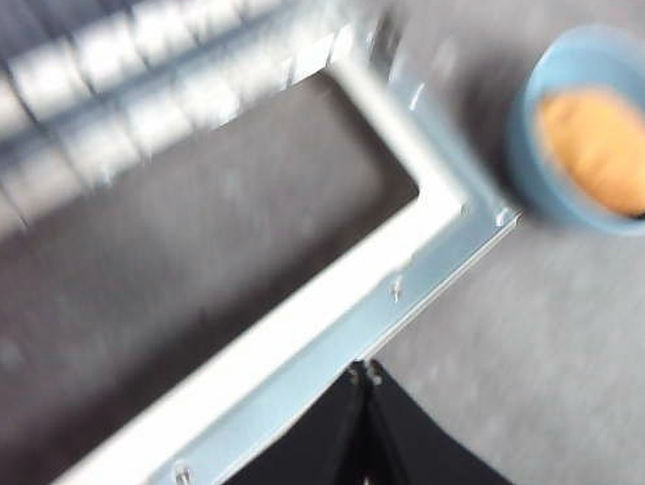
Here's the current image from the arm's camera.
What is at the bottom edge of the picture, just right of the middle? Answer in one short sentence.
It is the tip of the gripper.
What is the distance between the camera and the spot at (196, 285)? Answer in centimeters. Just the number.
30.1
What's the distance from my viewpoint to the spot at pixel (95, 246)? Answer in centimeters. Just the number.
29.3
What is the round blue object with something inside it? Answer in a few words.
A blue bowl or cup
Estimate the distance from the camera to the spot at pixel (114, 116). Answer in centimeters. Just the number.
29.5
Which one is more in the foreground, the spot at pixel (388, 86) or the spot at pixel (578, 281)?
spot at pixel (388, 86)
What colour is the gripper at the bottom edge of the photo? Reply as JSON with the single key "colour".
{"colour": "black"}
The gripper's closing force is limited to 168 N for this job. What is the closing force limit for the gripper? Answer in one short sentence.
The gripper's closing force limit is 168 N.
